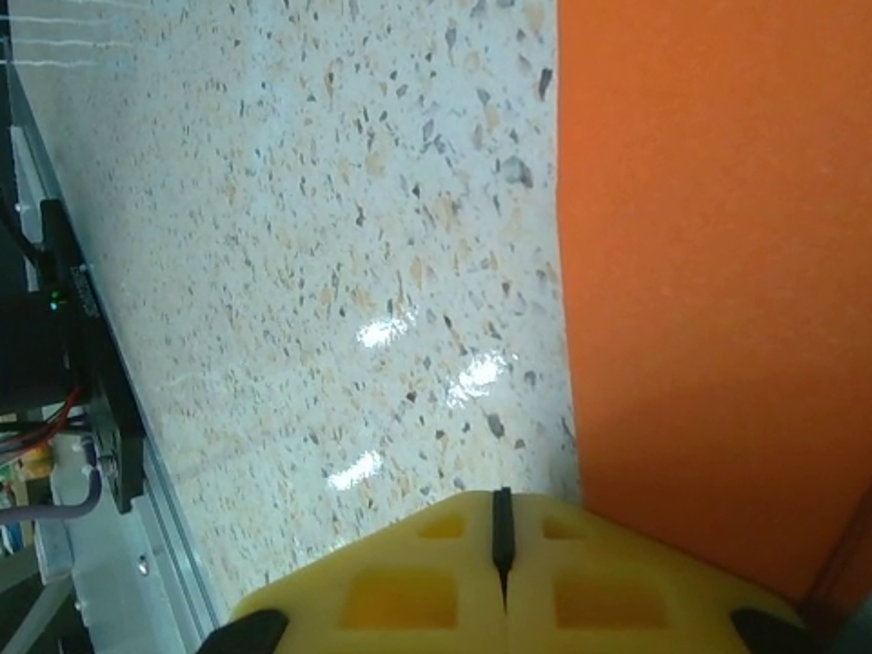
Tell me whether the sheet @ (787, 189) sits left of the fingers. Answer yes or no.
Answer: no
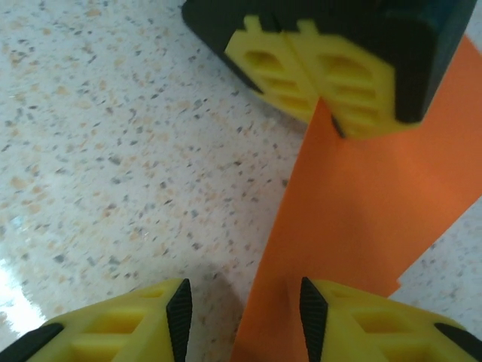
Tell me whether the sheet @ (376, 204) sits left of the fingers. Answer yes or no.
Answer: no
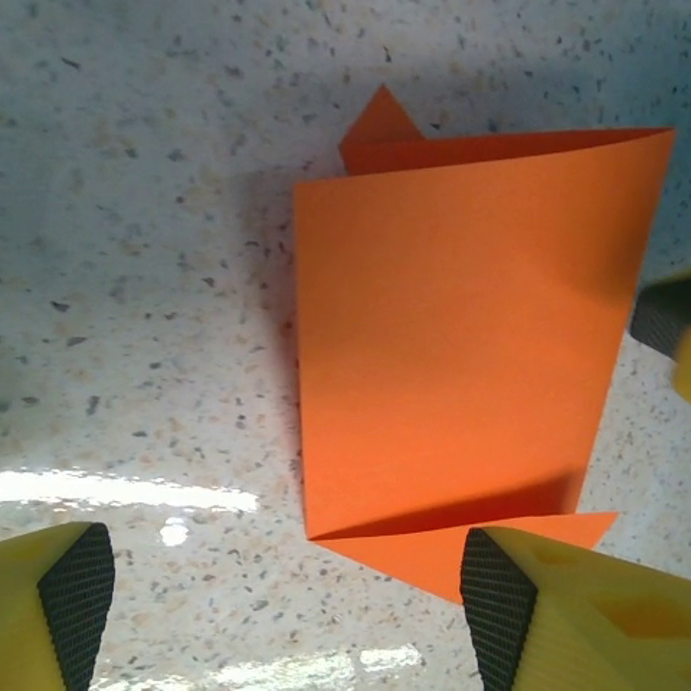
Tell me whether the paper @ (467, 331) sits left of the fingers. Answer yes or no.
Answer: no
